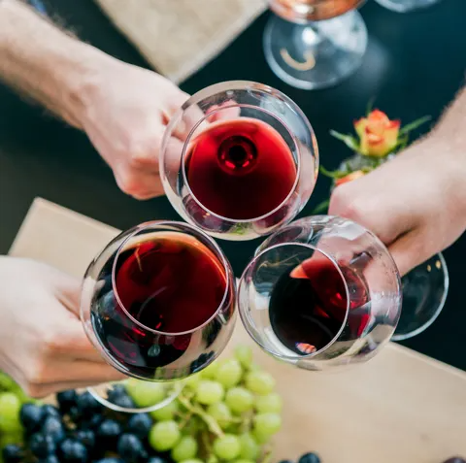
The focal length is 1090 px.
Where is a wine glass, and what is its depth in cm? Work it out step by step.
Position in the image: (158, 305)
Endpoints: (131, 410), (182, 223)
Size in pixels = sqrt((182 - 131)^2 + (410 - 223)^2) = 194 px
Actual size ≈ 11.9 cm
Distance = focal length * actual size / size in pixels = 1090 * 11.9 / 194 = 66.9 cm
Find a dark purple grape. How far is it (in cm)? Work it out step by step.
Position in the image: (31, 417)
Endpoints: (31, 404), (31, 433)
Size in pixels = 433 - 404 = 29 px
Actual size ≈ 2.1 cm
Distance = focal length * actual size / size in pixels = 1090 * 2.1 / 29 = 78.9 cm
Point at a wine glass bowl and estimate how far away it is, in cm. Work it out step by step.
Position in the image: (321, 293)
Endpoints: (238, 301), (399, 287)
Size in pixels = sqrt((399 - 238)^2 + (301 - 287)^2) = 162 px
Actual size ≈ 9.9 cm
Distance = focal length * actual size / size in pixels = 1090 * 9.9 / 162 = 66.6 cm
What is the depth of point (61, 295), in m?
0.736
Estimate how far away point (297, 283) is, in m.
0.686
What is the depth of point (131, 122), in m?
0.744
